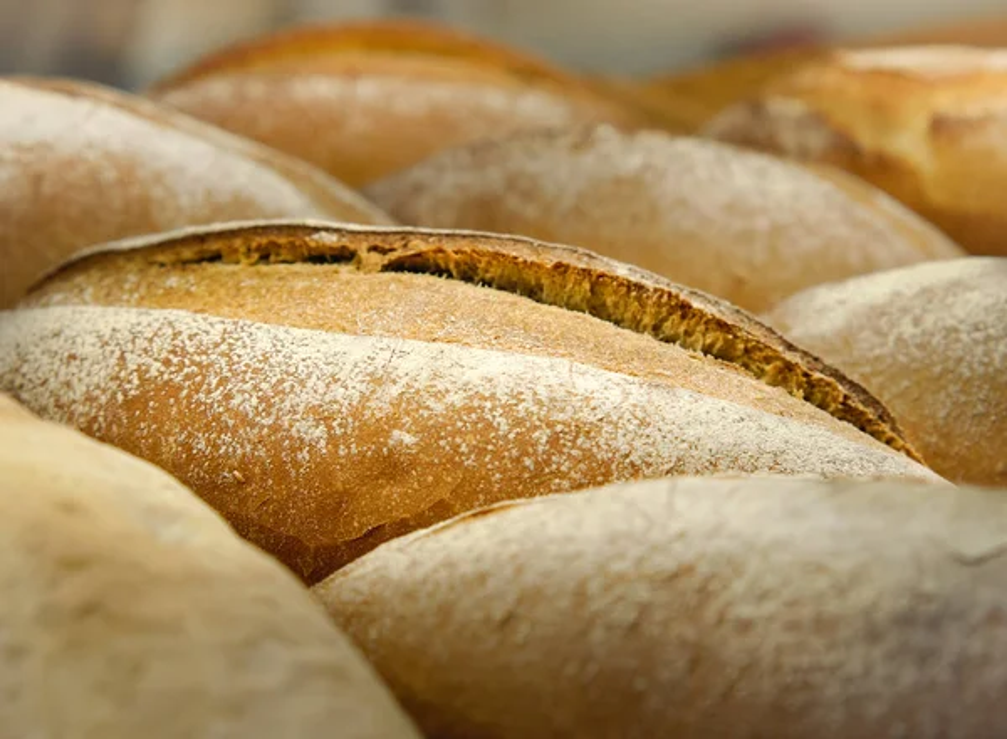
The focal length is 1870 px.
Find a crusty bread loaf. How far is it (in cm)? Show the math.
Position in the image: (670, 207)
Endpoints: (373, 187), (962, 252)
Apparent size = √((962 - 373)² + (252 - 187)²) = 593 px
True size ≈ 19.0 cm
Depth = focal length × true size / apparent size = 1870 × 19.0 / 593 = 59.9 cm
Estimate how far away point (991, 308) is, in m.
0.504
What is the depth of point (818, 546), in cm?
35.1
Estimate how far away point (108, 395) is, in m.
0.451
